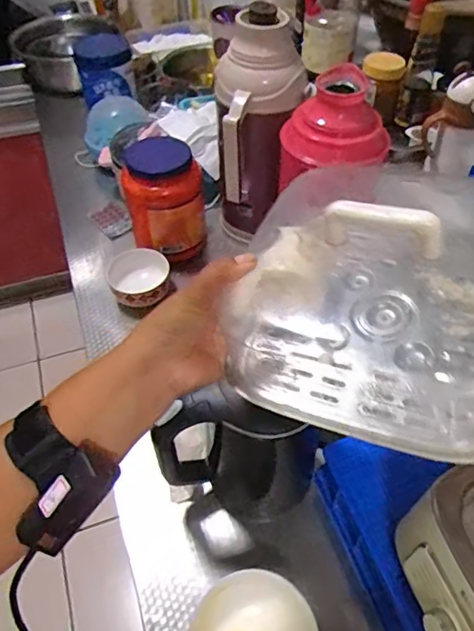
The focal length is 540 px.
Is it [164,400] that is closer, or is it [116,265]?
[164,400]

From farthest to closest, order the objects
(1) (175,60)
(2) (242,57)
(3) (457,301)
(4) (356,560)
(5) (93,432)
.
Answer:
(1) (175,60)
(2) (242,57)
(4) (356,560)
(3) (457,301)
(5) (93,432)

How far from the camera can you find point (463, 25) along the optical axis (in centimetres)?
99.4

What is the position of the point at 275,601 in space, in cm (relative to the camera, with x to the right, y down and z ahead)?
(4.2, 31.3, 59.0)

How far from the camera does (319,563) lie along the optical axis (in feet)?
2.61

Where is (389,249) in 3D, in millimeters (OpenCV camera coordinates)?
(108, -47, 375)

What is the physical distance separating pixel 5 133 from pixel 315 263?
127.7 cm

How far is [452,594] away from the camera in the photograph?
479mm

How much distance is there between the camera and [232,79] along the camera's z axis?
804mm

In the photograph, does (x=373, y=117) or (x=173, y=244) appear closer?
(x=373, y=117)

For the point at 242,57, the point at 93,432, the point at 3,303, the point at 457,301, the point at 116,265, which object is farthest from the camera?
the point at 3,303

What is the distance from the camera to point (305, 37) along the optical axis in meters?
1.02

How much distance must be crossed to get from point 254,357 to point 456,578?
27.8cm

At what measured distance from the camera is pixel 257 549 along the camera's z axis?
2.236ft

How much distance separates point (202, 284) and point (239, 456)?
14.68 inches

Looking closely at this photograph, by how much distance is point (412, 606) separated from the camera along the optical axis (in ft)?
1.83

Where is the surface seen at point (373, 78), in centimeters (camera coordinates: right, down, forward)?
(23.1, -40.3, 89.6)

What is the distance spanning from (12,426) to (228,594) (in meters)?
0.34

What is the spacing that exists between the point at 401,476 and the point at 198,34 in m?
1.43

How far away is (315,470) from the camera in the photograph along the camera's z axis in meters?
0.71

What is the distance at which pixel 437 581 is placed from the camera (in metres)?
0.49

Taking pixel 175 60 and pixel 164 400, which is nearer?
pixel 164 400

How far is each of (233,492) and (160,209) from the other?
461 mm
